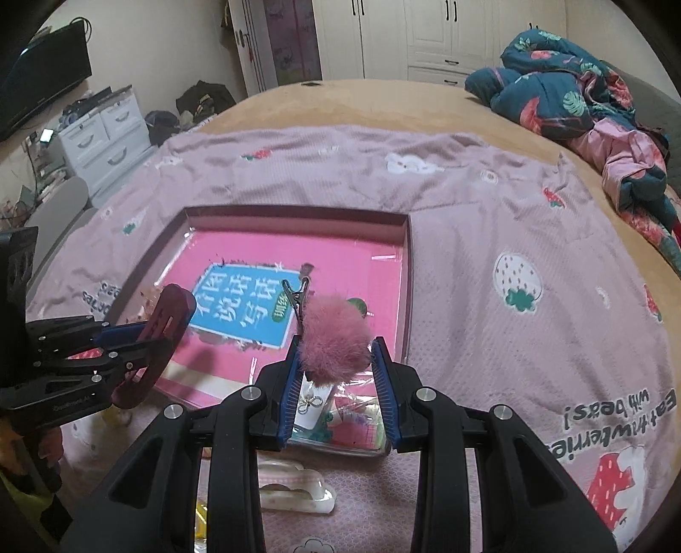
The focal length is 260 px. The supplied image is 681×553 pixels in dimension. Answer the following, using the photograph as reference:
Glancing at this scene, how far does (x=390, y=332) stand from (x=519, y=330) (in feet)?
0.399

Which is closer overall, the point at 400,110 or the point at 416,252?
the point at 416,252

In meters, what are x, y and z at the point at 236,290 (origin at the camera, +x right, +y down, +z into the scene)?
(-0.105, 0.011, 0.256)

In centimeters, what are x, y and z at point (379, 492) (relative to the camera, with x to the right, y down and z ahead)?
(2.9, 14.9, 13.6)

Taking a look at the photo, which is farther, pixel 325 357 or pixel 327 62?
pixel 327 62

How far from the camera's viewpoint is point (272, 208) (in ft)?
0.965

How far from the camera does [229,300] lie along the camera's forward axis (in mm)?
250

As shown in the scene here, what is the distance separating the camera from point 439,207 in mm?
311

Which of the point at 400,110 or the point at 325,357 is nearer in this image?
the point at 325,357

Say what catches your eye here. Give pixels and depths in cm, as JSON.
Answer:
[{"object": "pink strawberry-print blanket", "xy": [531, 255], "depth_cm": 24.0}, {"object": "white hair clip", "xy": [294, 488], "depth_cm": 12.7}, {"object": "fluffy pink pom-pom clip", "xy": [334, 340], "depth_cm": 11.2}, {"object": "box", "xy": [297, 212], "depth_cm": 29.1}]

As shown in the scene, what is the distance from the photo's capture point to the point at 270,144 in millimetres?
479

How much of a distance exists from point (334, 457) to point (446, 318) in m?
0.147

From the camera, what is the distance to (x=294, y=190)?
1.133 feet

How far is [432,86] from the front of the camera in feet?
3.391

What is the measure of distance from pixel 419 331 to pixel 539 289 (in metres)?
0.145

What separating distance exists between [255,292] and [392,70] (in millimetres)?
2465

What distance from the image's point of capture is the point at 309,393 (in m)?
0.180

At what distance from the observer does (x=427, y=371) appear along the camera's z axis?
190 mm
